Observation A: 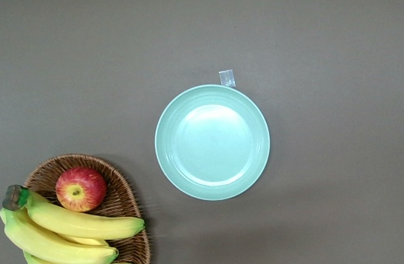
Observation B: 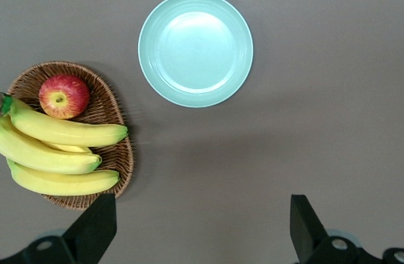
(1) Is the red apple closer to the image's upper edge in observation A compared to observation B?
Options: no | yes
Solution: no
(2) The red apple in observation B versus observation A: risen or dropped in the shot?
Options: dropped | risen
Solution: risen
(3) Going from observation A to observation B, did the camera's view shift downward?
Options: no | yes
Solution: yes
